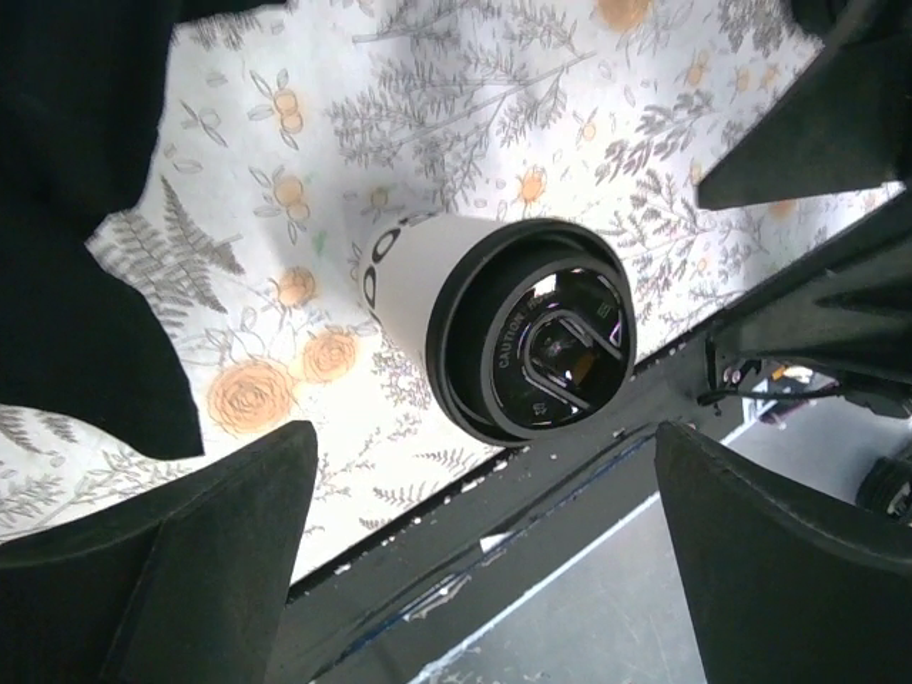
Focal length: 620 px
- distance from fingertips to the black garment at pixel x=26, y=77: 16.5 centimetres
